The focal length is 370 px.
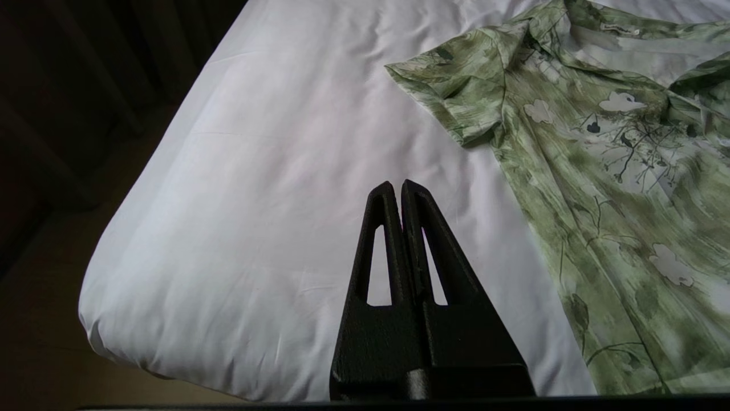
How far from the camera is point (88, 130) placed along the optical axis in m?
1.066

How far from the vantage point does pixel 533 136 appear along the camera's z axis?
40.2 centimetres

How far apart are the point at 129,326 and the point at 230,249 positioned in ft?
0.300

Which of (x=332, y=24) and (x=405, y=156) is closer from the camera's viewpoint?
(x=405, y=156)

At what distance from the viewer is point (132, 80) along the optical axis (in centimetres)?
122.7

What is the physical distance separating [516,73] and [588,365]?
36.6 centimetres

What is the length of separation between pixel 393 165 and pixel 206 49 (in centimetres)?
143.2

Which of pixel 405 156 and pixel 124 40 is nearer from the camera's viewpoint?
pixel 405 156

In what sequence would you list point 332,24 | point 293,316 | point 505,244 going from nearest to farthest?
point 293,316, point 505,244, point 332,24

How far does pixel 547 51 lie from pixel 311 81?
1.146ft

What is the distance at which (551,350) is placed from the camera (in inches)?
11.72

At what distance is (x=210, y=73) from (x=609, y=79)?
0.518m

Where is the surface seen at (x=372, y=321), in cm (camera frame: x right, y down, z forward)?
(0.1, 2.3, 8.0)

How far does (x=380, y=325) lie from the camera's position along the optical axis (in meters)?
0.078

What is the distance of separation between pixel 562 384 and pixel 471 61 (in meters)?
0.397

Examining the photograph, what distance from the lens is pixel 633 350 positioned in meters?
0.289

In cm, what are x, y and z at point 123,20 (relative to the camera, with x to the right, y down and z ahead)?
(-75.8, -60.0, 113.8)

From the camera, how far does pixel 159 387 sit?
33.76 inches

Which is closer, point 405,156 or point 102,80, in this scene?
point 405,156

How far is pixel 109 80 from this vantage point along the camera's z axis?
3.457 ft

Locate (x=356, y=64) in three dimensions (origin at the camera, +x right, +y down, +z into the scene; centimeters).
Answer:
(-1.2, -19.7, 49.0)

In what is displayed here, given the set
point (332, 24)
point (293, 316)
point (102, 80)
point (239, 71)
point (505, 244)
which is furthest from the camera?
point (102, 80)

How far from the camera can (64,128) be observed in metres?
0.991
